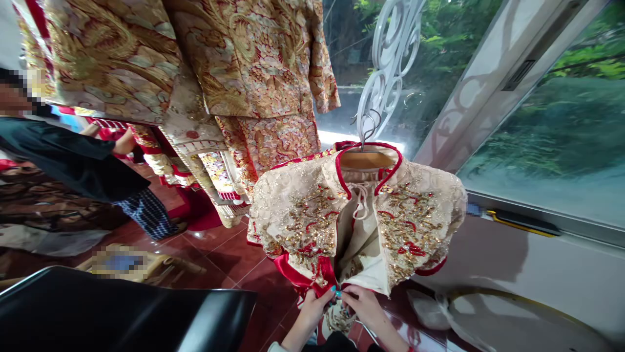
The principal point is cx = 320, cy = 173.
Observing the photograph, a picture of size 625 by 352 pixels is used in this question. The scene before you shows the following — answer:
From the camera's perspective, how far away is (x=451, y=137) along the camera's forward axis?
1.732 ft

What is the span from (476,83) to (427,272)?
2.348 feet

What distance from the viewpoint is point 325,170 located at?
0.288 meters

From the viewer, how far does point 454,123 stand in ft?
1.644

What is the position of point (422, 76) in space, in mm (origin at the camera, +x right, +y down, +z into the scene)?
(1050, -1335, 1614)

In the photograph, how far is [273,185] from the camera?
0.297m

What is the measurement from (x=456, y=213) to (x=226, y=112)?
0.581m

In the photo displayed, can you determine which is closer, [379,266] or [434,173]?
[434,173]

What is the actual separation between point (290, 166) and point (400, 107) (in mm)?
523

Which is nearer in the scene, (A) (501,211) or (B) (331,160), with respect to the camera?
(B) (331,160)

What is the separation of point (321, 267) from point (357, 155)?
0.370 meters

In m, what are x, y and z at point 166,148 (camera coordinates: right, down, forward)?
(-0.540, -0.118, 0.546)

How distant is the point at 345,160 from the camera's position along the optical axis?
30.3cm

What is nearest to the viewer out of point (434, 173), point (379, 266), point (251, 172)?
point (434, 173)

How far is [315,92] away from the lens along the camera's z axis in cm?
56.8

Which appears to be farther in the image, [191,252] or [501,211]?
[191,252]

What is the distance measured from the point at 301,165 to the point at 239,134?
26.6 centimetres

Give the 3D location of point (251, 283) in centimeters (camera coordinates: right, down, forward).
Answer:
(-52.5, 108.6, 117.6)

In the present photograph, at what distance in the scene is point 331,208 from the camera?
0.338 metres

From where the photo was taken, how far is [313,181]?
11.92 inches

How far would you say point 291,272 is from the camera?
0.433m

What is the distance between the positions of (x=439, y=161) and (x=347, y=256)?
22.61 inches

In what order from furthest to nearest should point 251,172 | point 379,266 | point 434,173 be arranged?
1. point 251,172
2. point 379,266
3. point 434,173
